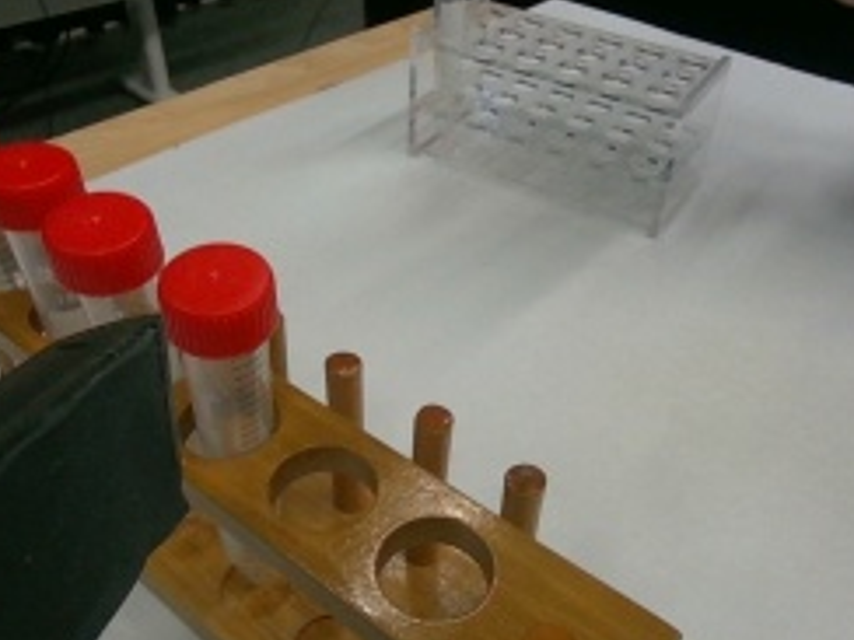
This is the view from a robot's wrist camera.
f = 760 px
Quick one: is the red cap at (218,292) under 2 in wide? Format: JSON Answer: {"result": true}
